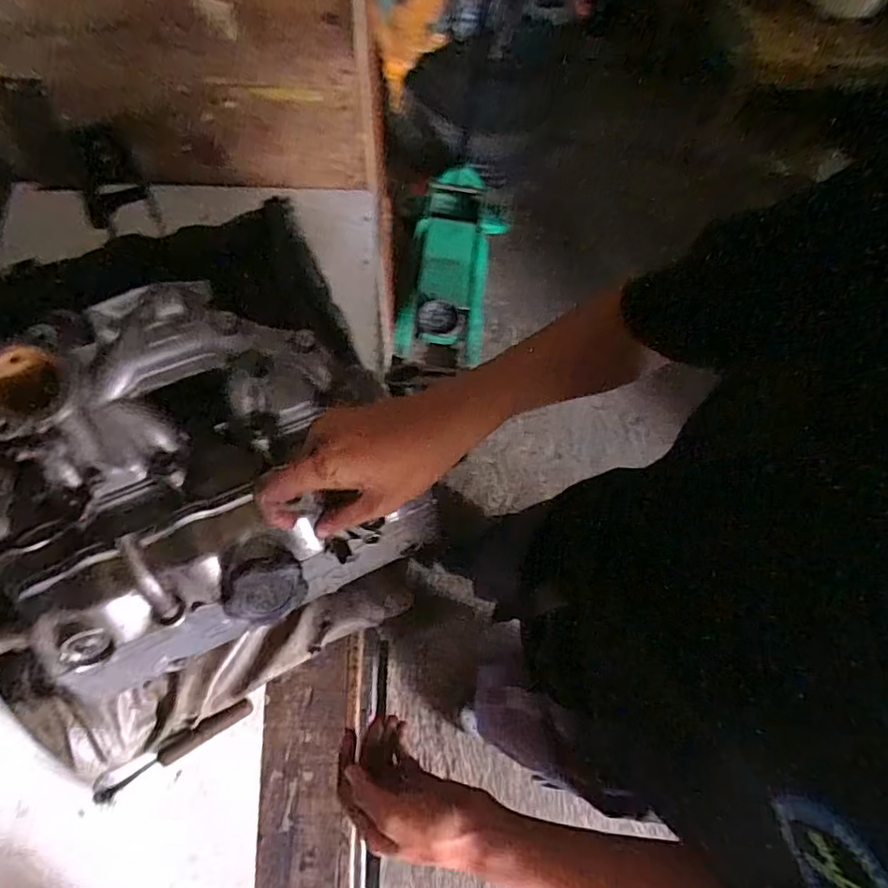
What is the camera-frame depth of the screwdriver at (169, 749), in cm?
64.3
